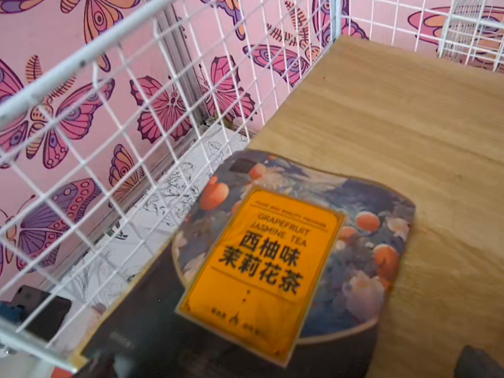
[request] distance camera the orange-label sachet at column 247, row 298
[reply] roughly 0.11 metres
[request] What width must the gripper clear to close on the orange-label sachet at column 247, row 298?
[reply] roughly 0.04 metres
